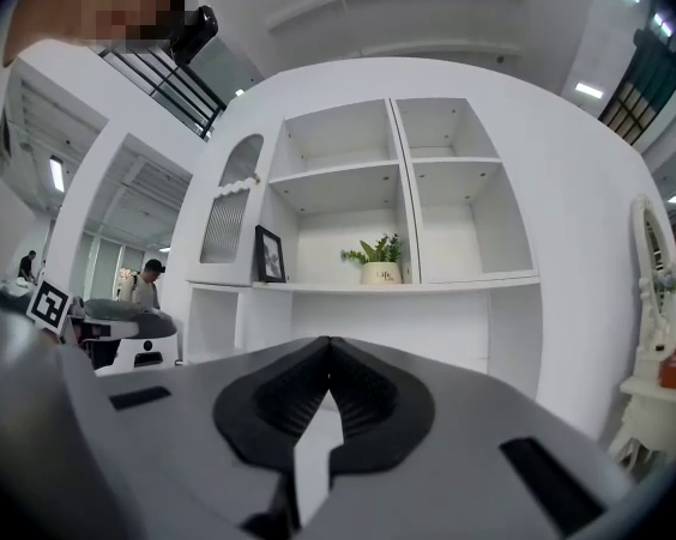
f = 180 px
the spot at pixel (233, 152) or the spot at pixel (498, 302) in front = spot at pixel (498, 302)
the spot at pixel (249, 284) or the spot at pixel (428, 219) in front = spot at pixel (249, 284)
the spot at pixel (284, 86) or the spot at pixel (343, 114) in front = spot at pixel (343, 114)
the spot at pixel (458, 210) observed depth (inches) = 22.4
